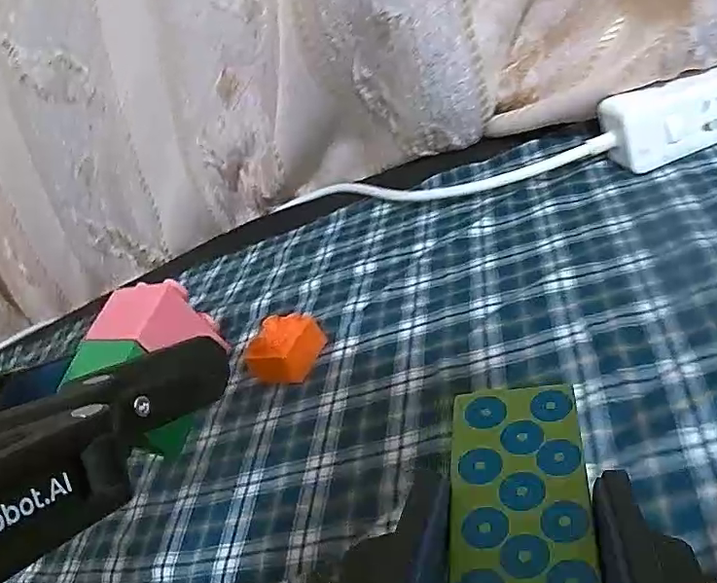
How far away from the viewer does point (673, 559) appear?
0.076 m

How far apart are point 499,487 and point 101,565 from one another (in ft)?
0.775

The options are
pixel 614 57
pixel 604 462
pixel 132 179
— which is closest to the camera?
pixel 604 462

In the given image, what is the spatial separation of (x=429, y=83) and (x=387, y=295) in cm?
14.8

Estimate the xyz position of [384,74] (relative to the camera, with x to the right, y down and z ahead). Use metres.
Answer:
(0.012, -0.143, 0.382)

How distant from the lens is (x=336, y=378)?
0.958ft

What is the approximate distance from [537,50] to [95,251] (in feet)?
1.456

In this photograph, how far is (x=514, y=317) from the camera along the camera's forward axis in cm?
26.5

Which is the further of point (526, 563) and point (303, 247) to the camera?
point (303, 247)

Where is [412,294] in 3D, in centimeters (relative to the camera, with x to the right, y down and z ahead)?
(2.9, 0.2, 32.2)

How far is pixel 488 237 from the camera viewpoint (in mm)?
337

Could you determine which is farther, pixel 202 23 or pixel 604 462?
pixel 202 23

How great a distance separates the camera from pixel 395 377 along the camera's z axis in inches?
10.70

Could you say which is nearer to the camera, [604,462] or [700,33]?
[604,462]

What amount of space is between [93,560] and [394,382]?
0.598 ft

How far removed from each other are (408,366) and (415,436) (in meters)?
0.045

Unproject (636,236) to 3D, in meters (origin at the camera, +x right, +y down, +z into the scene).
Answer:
(0.136, -0.029, 0.274)

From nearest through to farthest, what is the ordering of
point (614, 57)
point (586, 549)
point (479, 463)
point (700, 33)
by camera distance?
point (586, 549), point (479, 463), point (700, 33), point (614, 57)

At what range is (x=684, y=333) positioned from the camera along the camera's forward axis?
20.9 cm

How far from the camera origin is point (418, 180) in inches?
17.48

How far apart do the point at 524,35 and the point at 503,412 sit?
13.39 inches

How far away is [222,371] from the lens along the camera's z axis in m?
0.169

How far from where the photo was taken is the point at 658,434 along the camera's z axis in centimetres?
17.8
